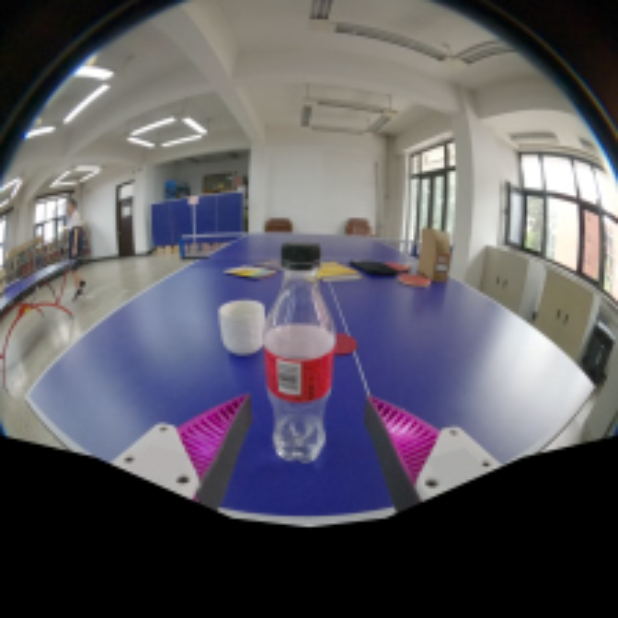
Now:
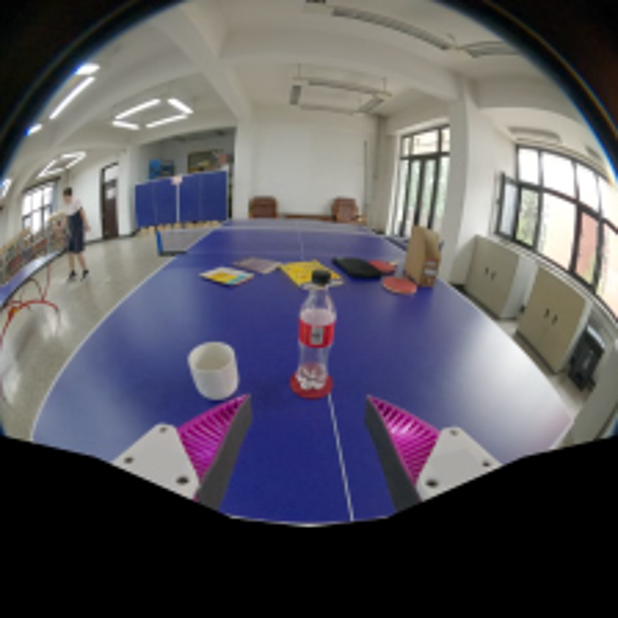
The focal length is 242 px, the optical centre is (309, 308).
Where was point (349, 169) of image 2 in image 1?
[361, 190]
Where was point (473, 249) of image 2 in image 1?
[484, 260]
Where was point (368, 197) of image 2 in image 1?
[381, 217]
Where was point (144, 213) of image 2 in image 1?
[161, 232]
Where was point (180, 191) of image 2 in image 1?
[197, 212]
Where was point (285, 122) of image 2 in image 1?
[297, 144]
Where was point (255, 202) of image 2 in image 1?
[270, 224]
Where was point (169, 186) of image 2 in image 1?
[186, 206]
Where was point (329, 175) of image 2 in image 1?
[342, 196]
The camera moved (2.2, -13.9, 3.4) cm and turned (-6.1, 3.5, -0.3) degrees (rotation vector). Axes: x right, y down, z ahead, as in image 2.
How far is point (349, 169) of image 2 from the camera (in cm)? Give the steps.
Same point in image 1: (361, 190)
Lens distortion: too large to triangulate
Depth by eye ≈ 579.3 cm
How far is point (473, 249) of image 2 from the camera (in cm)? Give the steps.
Same point in image 1: (484, 260)
Lens distortion: too large to triangulate
Depth by eye ≈ 292.8 cm
